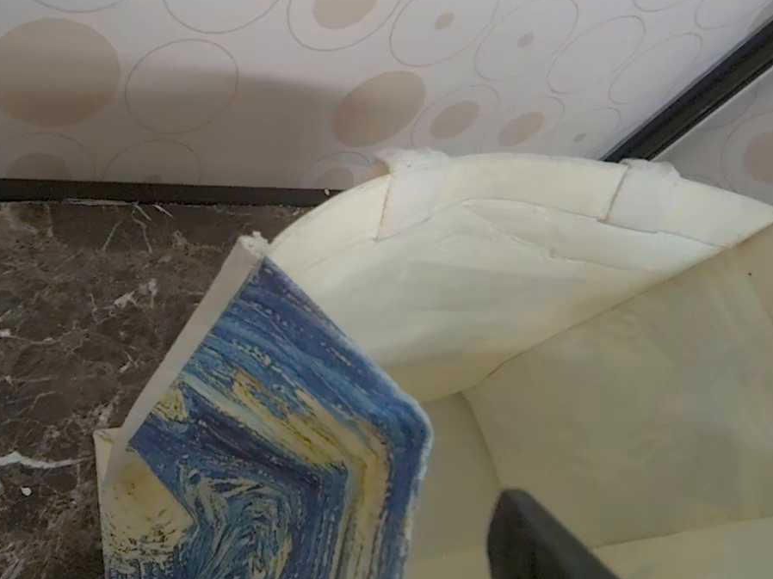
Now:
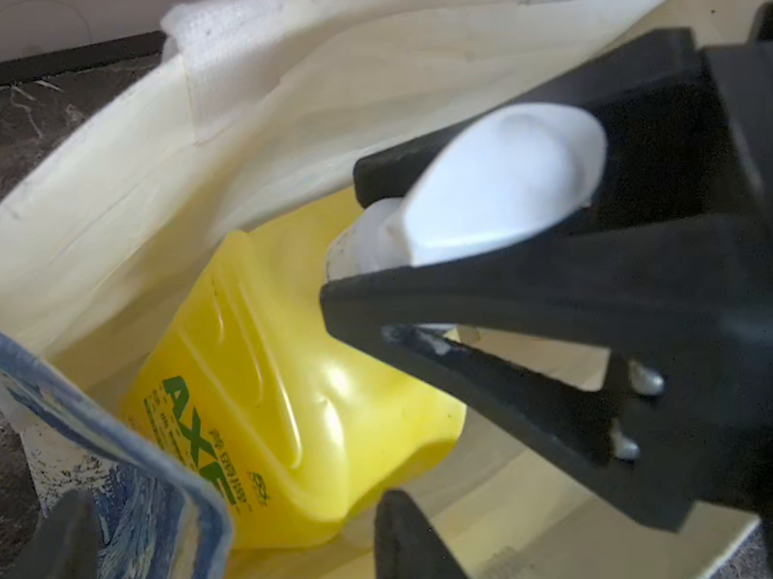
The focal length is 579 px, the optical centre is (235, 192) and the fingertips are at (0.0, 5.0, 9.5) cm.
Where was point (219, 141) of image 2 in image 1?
[383, 246]
